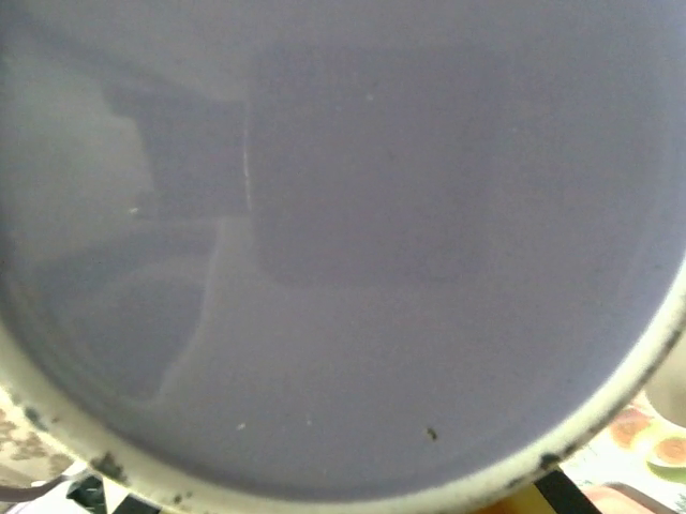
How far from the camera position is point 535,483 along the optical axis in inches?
2.23

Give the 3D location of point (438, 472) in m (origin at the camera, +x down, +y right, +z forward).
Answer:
(0.030, 0.013, 0.057)

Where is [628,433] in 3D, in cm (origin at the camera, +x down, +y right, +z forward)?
(16.6, 26.6, 39.0)

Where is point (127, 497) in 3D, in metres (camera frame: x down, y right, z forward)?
(0.031, -0.028, 0.054)

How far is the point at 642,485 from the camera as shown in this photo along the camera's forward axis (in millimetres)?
355

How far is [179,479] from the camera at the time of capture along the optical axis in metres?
0.057

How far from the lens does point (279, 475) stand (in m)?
0.057

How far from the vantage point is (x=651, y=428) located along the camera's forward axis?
14.77 inches

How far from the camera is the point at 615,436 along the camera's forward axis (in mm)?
397

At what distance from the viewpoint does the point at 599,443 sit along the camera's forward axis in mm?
406

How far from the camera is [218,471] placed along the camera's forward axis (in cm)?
5.7

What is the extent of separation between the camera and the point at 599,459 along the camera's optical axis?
15.67 inches
